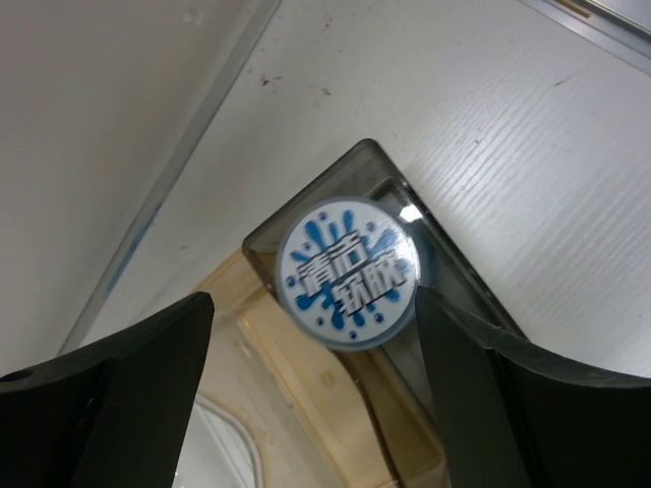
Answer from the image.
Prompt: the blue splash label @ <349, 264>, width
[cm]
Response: 5.9 centimetres

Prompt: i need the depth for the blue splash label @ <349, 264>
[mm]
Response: 163 millimetres

